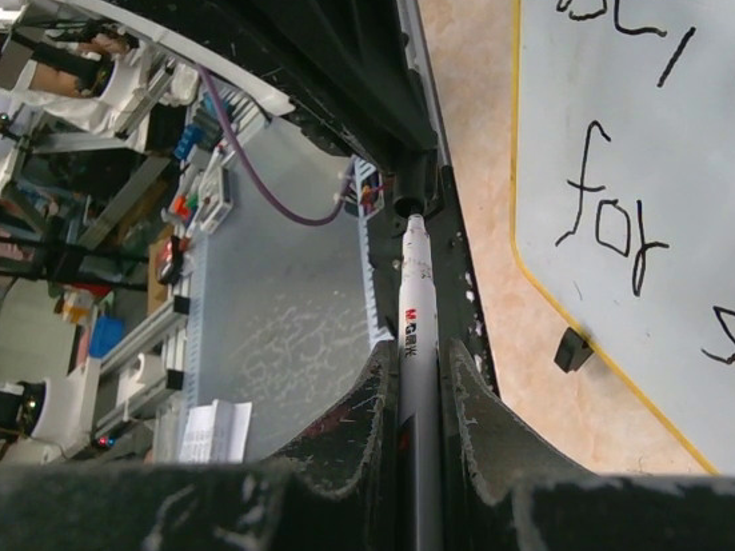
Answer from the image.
1. What's the depth to pixel (482, 339), in centimeters? Reply in plain English.
From the lens, pixel (482, 339) is about 46.5 centimetres away.
2. which of pixel (699, 307) and pixel (360, 35) does the camera see from farther away
Reply in plain English.
Depth comparison of pixel (699, 307) and pixel (360, 35): the farther is pixel (699, 307).
3. Tell me the distance between the camera and pixel (116, 314). Use centimeters. Reply in plain English.
From where the picture was taken, pixel (116, 314) is about 368.8 centimetres away.
4. Camera-to-pixel (66, 140) range, in centimeters? Reply in plain English.
The camera sees pixel (66, 140) at a depth of 301.8 centimetres.
